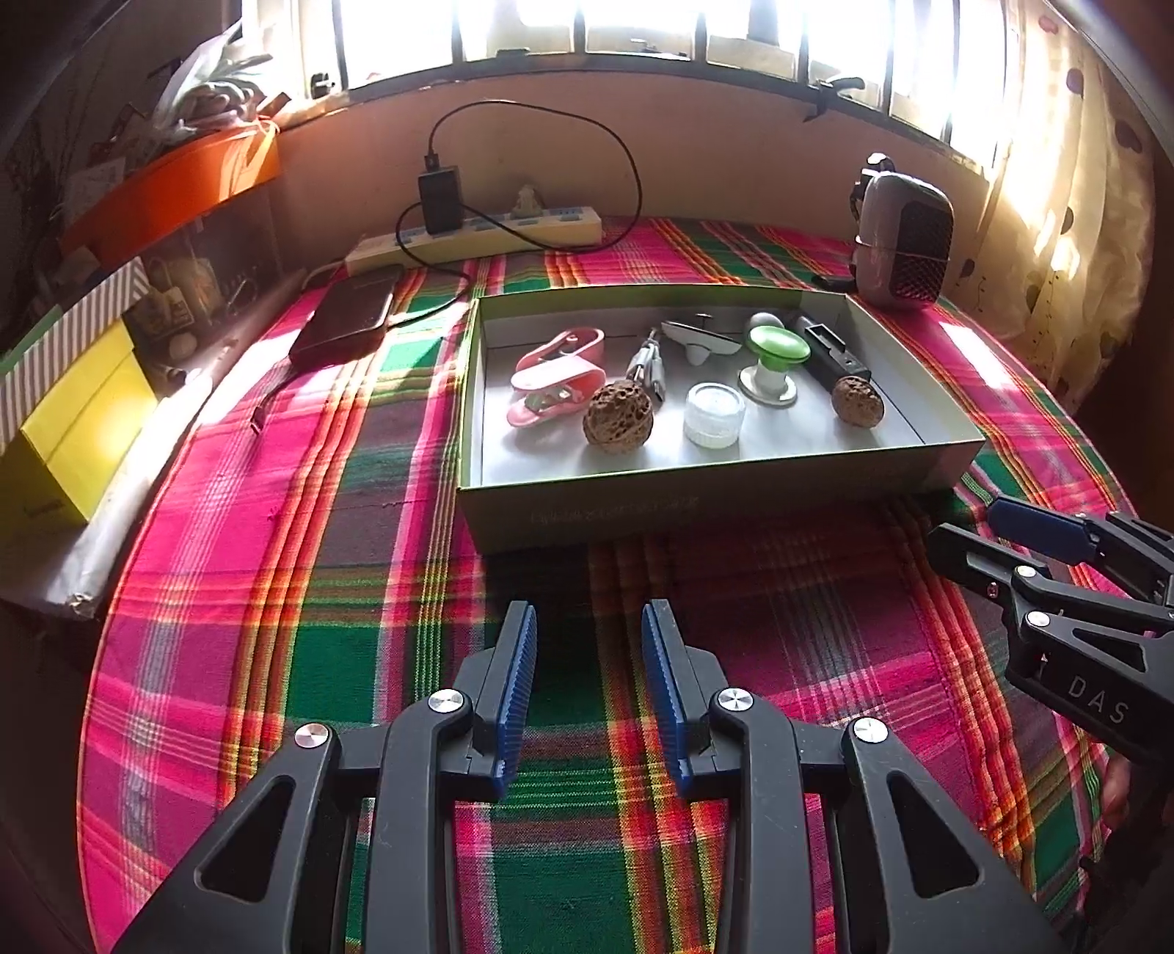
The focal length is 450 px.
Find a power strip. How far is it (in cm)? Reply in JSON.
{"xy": [560, 227], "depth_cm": 37.2}
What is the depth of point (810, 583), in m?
0.153
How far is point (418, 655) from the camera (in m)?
0.138
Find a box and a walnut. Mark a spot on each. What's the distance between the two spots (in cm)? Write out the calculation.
Box: pixel (536, 485), depth: about 13.8 cm
Walnut: pixel (617, 422), depth: about 17.7 cm
Difference in the image plane: about 3.8 cm
Depth difference = 17.7 - 13.8 = 3.9 cm
Total distance = sqrt(difference in the image plane^2 + depth difference^2) = sqrt(3.8^2 + 3.9^2) = 5.4 cm
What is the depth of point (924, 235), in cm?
26.4
